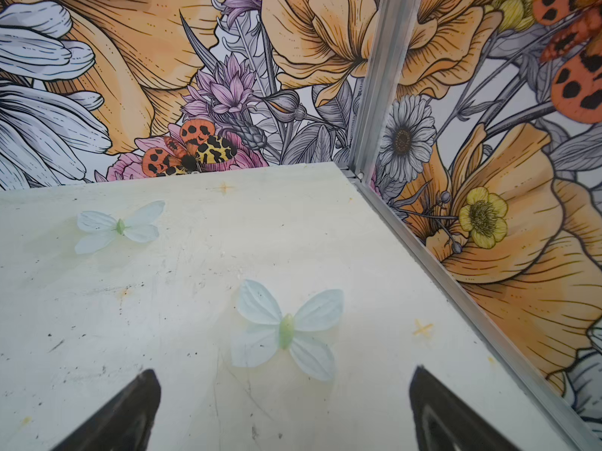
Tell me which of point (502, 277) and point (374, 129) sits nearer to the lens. point (502, 277)
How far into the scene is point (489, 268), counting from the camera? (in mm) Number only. 300
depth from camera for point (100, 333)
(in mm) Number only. 199
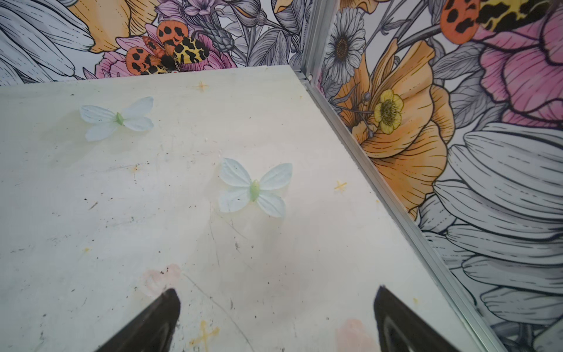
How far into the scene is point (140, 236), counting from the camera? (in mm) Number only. 216
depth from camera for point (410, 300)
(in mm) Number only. 212
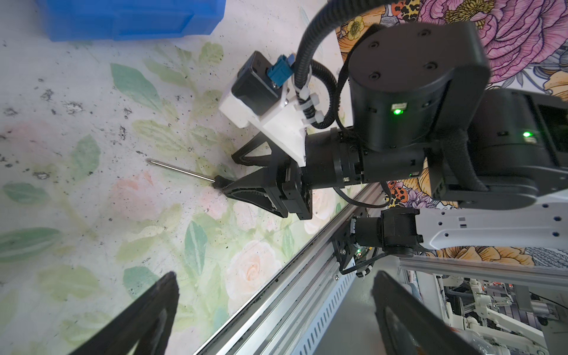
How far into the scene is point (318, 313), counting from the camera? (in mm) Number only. 348
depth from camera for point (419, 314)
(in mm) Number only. 69
